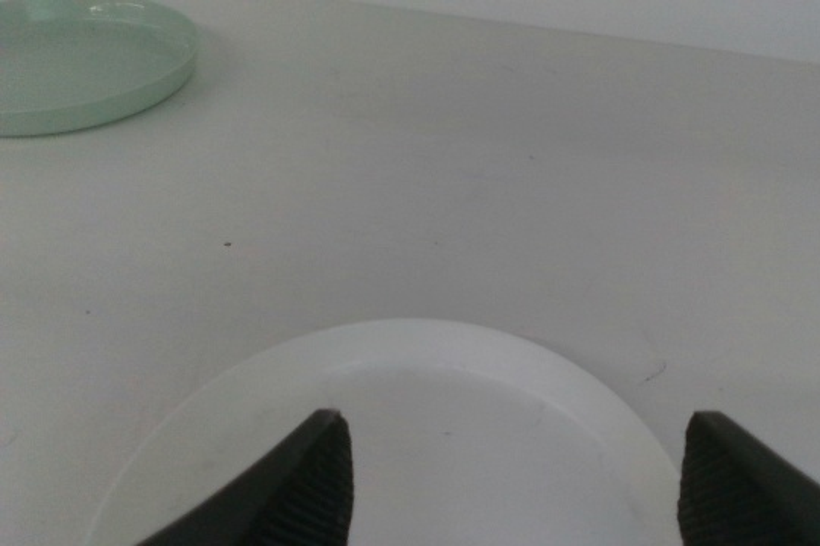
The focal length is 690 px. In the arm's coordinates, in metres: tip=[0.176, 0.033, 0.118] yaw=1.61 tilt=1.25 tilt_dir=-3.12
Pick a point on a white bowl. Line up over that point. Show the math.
White bowl: pixel (410, 425)
Where the gripper would land: below the image
Gap right in the image: about -0.029 m
Gap up in the image: about 0.089 m
Image right, in the arm's axes = (cos(yaw), sin(yaw)) = (cos(1.61), sin(1.61)) = (-0.039, 0.999)
Image up, in the arm's axes = (-sin(yaw), cos(yaw)) = (-0.999, -0.039)
Move = gap right * image right + gap up * image up = -0.029 * (-0.039, 0.999) + 0.089 * (-0.999, -0.039) = (-0.088, -0.032) m
Goal = tip + move = (0.176, 0.033) + (-0.088, -0.032) = (0.088, 0.001) m
Length of the move = sqrt((-0.088)^2 + (-0.032)^2) = 0.094 m
Lined up before moving (within 0.02 m)? 0.094 >= 0.02, so no
